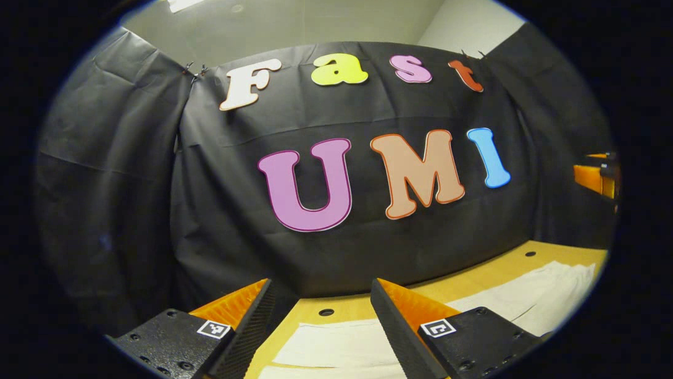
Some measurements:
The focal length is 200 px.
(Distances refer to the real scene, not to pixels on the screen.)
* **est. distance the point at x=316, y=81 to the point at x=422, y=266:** 833 mm
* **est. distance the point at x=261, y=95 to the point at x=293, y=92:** 122 mm
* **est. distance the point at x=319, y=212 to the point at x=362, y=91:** 501 mm
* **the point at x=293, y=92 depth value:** 630 mm
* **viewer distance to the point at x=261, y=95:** 622 mm
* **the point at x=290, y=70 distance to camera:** 640 mm
